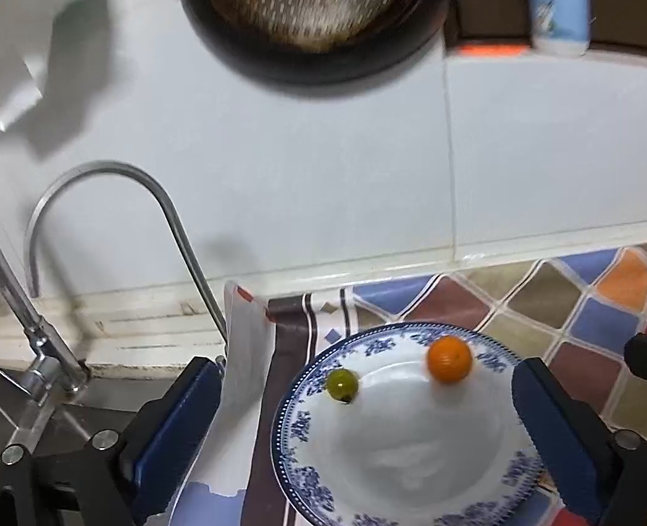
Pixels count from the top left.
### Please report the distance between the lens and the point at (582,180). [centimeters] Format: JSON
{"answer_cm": 31.3}

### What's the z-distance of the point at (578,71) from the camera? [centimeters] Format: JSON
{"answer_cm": 25.5}

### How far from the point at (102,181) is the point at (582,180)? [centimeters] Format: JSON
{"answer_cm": 50.3}

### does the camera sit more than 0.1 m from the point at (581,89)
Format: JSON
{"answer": true}

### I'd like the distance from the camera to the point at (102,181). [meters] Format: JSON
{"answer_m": 0.355}

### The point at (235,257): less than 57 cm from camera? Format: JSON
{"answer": true}

